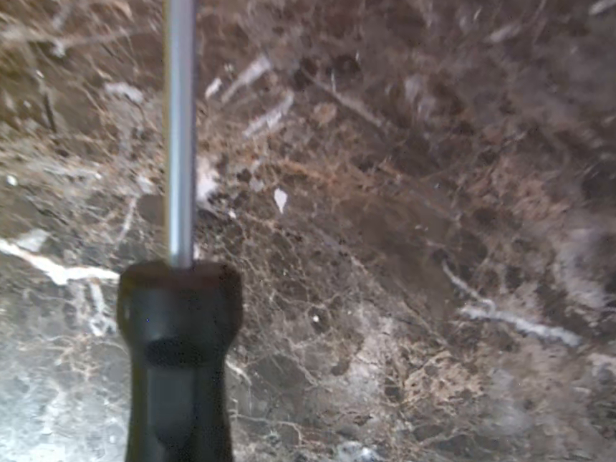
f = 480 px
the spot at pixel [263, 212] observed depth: 0.195 m.
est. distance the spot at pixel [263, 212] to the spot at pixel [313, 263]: 0.027 m.
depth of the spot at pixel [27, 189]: 0.172 m.
